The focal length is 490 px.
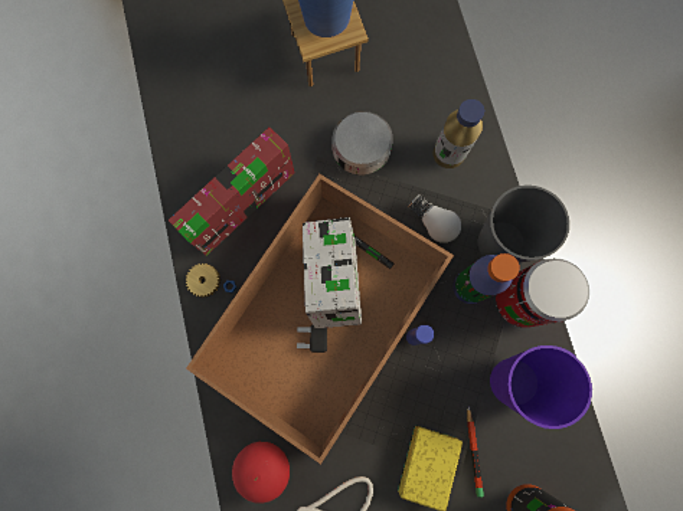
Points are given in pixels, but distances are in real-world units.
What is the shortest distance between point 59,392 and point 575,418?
1.50 m

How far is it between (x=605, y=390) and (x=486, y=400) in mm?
1049

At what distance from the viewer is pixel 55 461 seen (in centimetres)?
142.8

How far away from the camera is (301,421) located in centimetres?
64.0

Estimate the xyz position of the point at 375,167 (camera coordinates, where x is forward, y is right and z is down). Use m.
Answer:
(0.698, 0.046, -0.123)

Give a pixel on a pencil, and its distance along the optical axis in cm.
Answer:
(474,455), 62.8 cm

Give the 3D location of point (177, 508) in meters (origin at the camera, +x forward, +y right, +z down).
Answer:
(1.404, -0.495, 0.766)

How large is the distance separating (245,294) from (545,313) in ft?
1.18

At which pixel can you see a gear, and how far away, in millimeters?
(199, 275), 673 millimeters

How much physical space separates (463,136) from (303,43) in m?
0.25

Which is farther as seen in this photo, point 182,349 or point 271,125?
point 182,349

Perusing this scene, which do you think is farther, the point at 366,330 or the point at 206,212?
the point at 366,330

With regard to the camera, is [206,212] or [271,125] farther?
[271,125]

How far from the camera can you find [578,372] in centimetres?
56.4

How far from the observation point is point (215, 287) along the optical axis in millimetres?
671

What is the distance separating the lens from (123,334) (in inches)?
59.61

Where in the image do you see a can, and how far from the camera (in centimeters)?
[545, 294], 57.1 centimeters

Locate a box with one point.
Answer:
(235, 192)

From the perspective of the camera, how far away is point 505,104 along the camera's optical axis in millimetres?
1688

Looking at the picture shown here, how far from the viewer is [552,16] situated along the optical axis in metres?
1.76

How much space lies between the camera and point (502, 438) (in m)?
0.64
